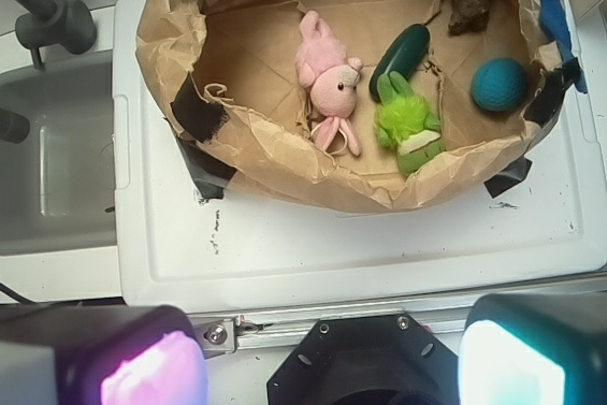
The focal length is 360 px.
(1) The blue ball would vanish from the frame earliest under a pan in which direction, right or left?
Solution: left
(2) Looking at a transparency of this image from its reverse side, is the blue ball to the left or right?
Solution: left
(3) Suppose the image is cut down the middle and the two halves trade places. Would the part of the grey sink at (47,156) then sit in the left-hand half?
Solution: no
